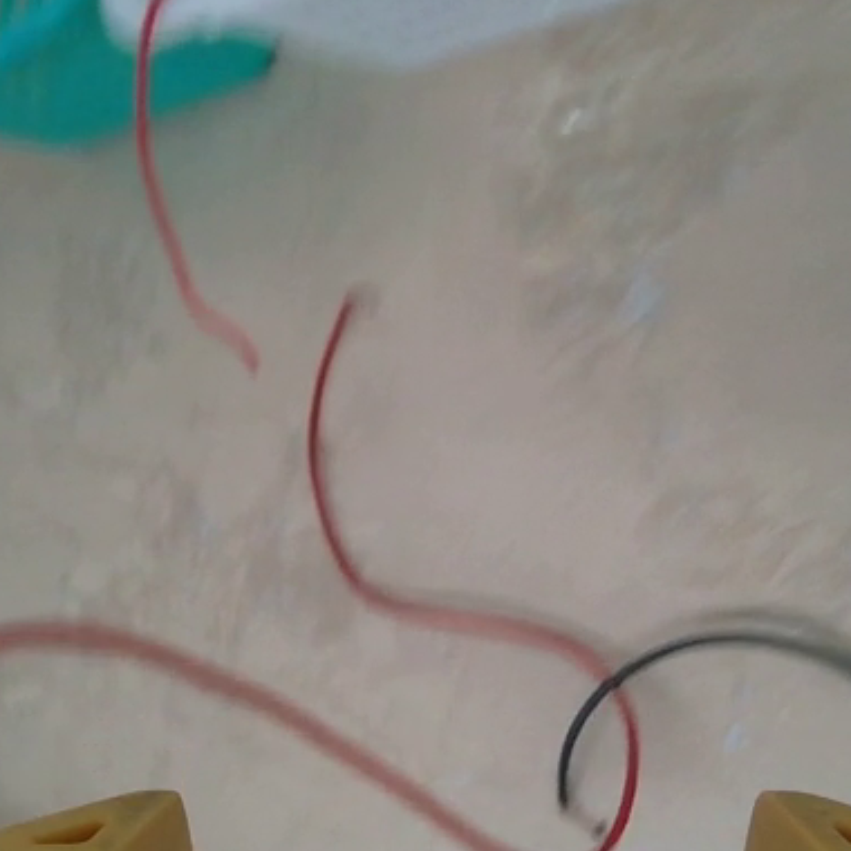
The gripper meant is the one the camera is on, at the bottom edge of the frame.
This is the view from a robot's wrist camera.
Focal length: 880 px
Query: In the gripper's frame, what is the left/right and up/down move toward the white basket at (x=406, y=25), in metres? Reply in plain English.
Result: It's 0.023 m left and 0.086 m up in the gripper's frame.
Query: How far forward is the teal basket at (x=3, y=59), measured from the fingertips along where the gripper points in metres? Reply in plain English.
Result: Still 0.309 m.
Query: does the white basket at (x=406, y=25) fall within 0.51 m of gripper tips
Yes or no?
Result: yes
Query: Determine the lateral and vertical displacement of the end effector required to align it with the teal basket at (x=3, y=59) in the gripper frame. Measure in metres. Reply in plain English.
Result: Jog 0.182 m left and 0.077 m up.
